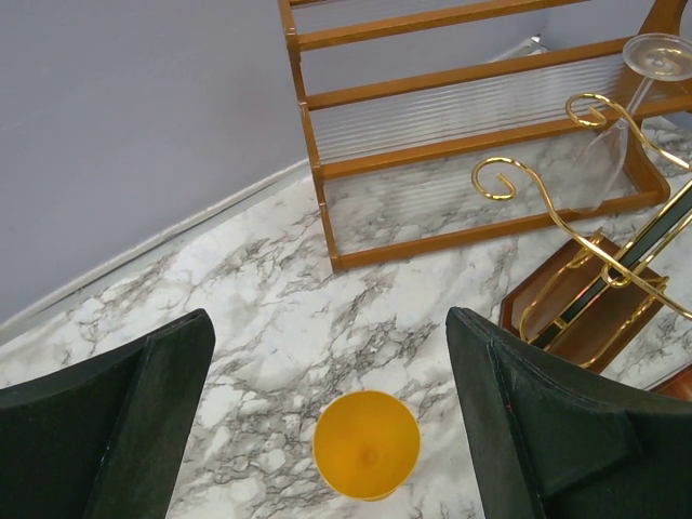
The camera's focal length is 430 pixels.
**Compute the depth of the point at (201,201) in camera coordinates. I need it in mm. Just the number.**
666

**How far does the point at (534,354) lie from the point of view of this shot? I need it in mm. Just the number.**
99

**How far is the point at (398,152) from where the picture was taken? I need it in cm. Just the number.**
49.3

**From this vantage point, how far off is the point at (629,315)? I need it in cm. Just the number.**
52.2

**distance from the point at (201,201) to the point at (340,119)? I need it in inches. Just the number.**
10.2

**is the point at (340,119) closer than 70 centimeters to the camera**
yes

